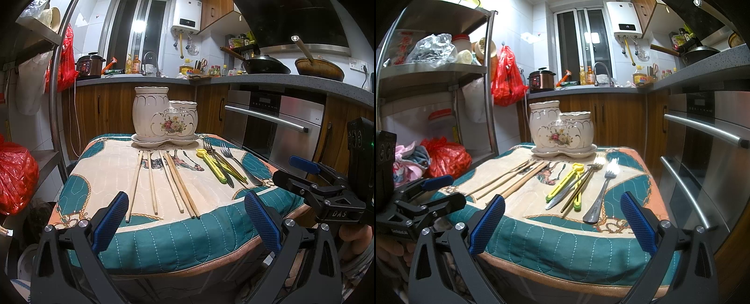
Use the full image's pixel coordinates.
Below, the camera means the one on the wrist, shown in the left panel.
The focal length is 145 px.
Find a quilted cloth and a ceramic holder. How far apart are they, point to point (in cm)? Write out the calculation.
Quilted cloth: at (178, 236), depth ≈ 13.3 cm
Ceramic holder: at (165, 118), depth ≈ 33.8 cm
Gap across the image ≈ 17.6 cm
Depth gap = 33.8 - 13.3 = 20.5 cm
Total distance = sqrt(gap across the image^2 + depth gap^2) = sqrt(17.6^2 + 20.5^2) = 27.0 cm
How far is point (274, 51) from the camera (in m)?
0.871
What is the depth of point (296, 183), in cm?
11.0
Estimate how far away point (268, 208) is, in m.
0.082
